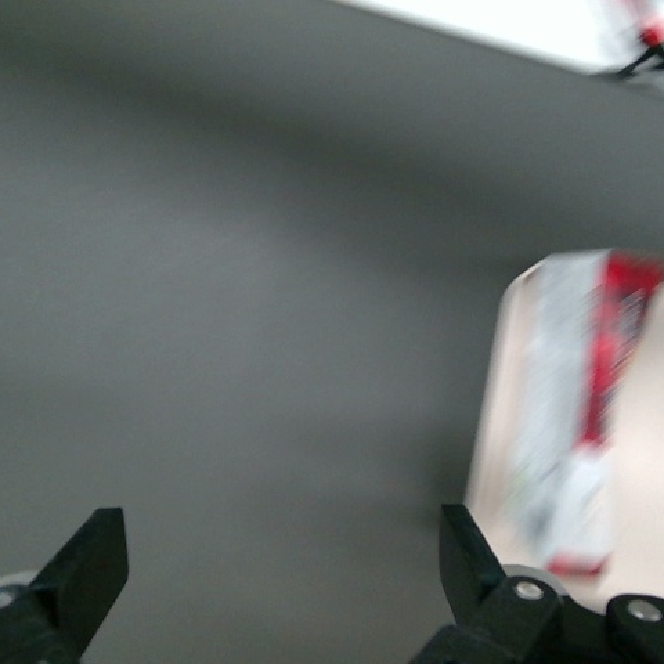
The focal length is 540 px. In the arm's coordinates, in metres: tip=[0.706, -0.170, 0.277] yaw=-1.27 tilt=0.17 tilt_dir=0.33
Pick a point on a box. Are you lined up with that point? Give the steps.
Box: at (584, 401)
Where the gripper would land: (303, 403)
Gap right in the image ≈ 0.191 m
Gap up in the image ≈ 0.008 m
Image right, in the arm's axes = (cos(yaw), sin(yaw)) = (cos(-1.27), sin(-1.27)) = (0.296, -0.955)
Image up, in the arm's axes = (-sin(yaw), cos(yaw)) = (0.955, 0.296)
Move = gap right × image right + gap up × image up = 0.191 × (0.296, -0.955) + 0.008 × (0.955, 0.296) = (0.064, -0.180) m
Goal = tip + move = (0.706, -0.170) + (0.064, -0.180) = (0.770, -0.350) m
Distance to move = √(0.064² + (-0.180)²) = 0.191 m
Lined up (within 0.02 m)? 0.191 ≥ 0.02, so no
